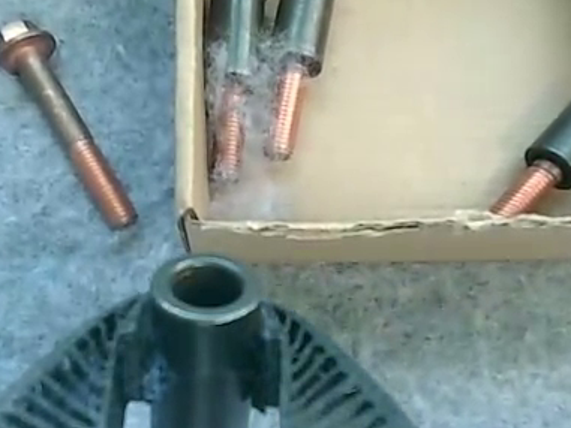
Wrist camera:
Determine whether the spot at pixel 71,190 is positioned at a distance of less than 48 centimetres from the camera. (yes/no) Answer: Yes
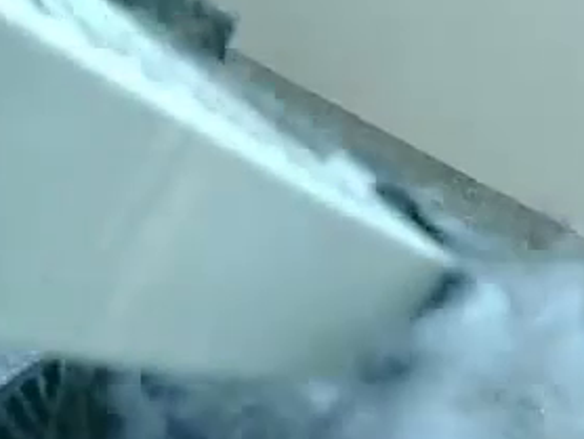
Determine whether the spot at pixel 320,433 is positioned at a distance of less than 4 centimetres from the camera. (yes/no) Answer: No
